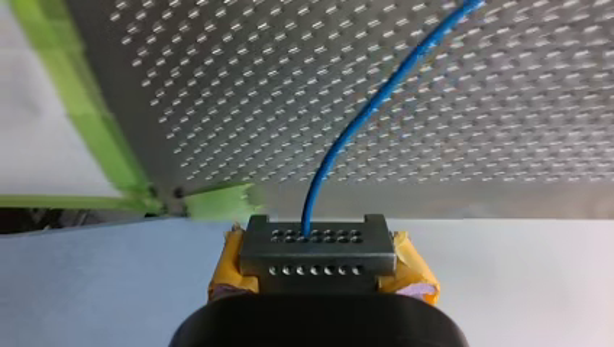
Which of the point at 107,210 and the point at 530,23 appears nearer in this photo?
the point at 530,23

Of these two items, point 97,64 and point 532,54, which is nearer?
point 532,54

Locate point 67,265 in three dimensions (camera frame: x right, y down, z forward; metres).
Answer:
(-0.298, 0.098, 0.541)

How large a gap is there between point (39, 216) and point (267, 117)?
84.8cm

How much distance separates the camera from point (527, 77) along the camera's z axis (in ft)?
1.109

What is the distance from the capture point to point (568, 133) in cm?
37.8

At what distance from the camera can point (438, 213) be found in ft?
1.556

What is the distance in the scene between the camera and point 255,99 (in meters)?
0.372

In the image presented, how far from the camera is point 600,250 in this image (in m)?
0.619

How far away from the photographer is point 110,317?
2.034 ft

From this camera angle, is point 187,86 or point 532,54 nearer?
point 532,54

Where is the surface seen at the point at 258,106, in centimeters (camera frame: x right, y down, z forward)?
(-4.4, -6.9, 37.9)

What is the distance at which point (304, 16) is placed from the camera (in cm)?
31.3

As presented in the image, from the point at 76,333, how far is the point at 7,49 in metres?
0.440

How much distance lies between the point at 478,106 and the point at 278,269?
300 millimetres

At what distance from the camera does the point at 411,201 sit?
46.2 centimetres

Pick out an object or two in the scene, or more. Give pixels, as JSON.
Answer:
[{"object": "blue cable", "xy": [367, 114]}]

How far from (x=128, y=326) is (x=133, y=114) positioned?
378 millimetres
